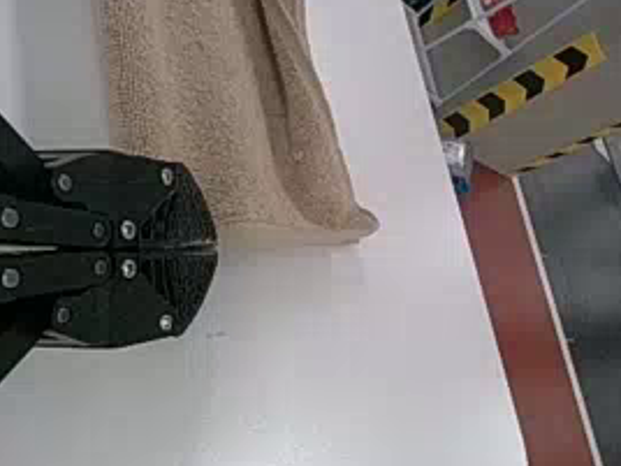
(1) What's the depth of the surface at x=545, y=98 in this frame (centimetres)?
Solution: 213.5
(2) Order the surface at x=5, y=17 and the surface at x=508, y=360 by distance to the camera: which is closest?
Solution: surface at x=5, y=17
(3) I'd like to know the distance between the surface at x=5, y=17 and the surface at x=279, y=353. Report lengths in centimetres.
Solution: 18.8
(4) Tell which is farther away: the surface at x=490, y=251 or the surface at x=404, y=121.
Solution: surface at x=490, y=251
